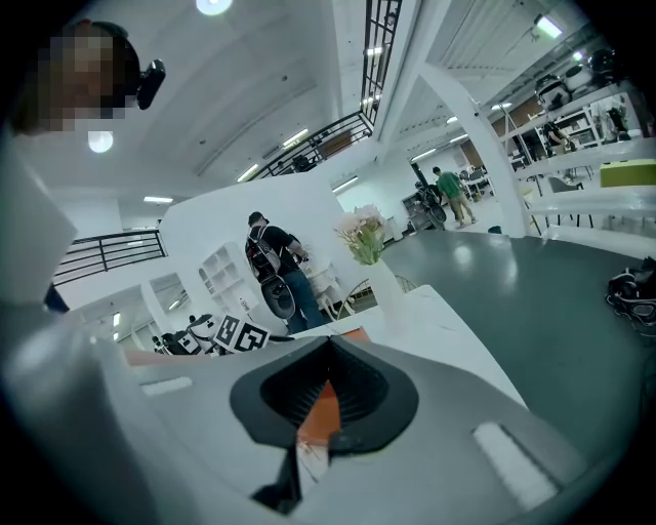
Question: Say the depth of the surface at column 323, row 190.
Answer: Around 2.15 m.

Question: I'm checking: the surface at column 425, row 157 further than 8.7 m from the camera?
Answer: no

Question: What is the true 3D distance from the surface at column 323, row 190 to the surface at column 425, row 157?
Answer: Somewhere around 5.08 m.

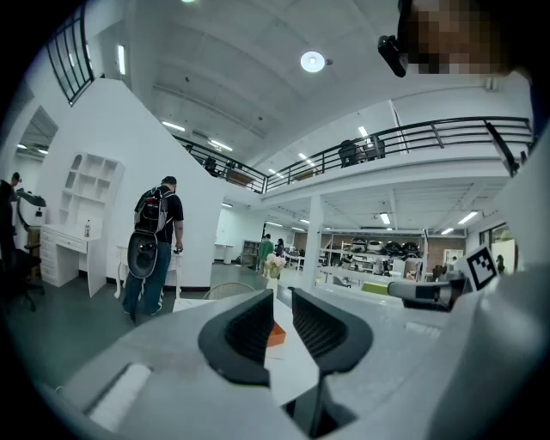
Question: Say the depth of the surface at column 255, row 137.
Answer: Around 5.47 m.

Question: I'm checking: the surface at column 192, row 166 further than 4 m from the camera?
Answer: no

Question: What is the true 3D distance from the surface at column 200, row 170 to the surface at column 286, row 209?
Answer: Somewhere around 3.59 m.

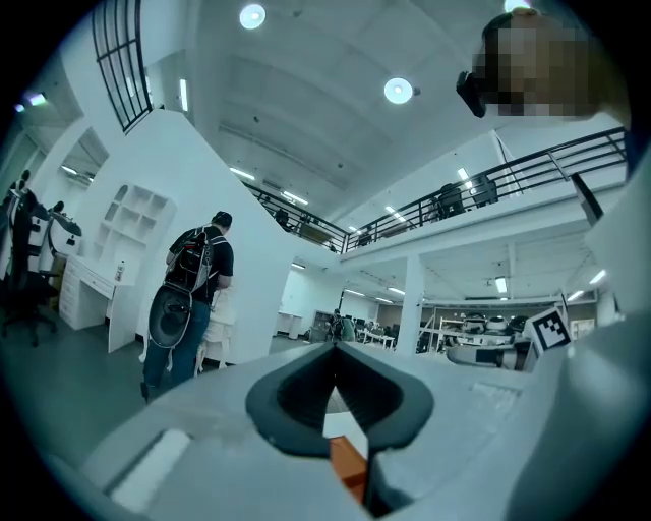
Question: Say the depth of the surface at column 296, row 141.
Answer: Around 4.30 m.

Question: I'm checking: the surface at column 414, row 287 further than 1.1 m from the camera?
Answer: yes

Question: What is the true 3D distance from the surface at column 398, row 150 to the surface at column 375, row 141?
Answer: Somewhere around 0.73 m.

